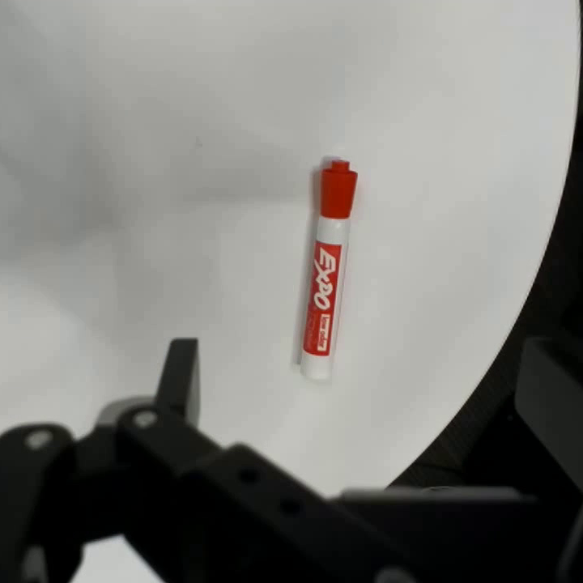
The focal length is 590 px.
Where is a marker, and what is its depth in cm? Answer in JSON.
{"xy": [336, 175], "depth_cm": 30.0}
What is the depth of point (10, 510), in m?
0.090
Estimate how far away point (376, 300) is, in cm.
34.1
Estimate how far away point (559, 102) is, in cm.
31.0
